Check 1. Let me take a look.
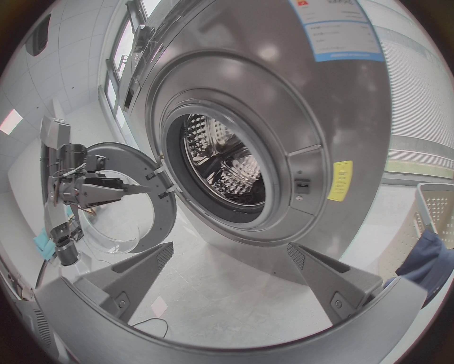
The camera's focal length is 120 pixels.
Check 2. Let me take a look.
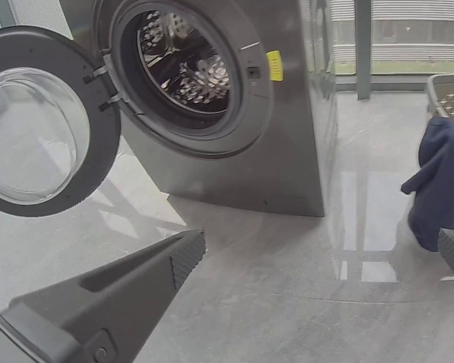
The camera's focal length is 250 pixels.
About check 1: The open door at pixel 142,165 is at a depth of 332 millimeters.
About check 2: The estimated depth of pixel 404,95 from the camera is 900 millimeters.
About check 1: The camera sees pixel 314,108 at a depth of 89 millimeters.
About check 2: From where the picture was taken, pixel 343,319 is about 527 millimeters away.
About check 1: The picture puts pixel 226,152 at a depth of 598 millimeters.
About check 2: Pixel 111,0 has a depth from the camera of 429 millimeters.
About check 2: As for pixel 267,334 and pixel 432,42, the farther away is pixel 432,42.
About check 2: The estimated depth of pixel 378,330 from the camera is 476 millimeters.
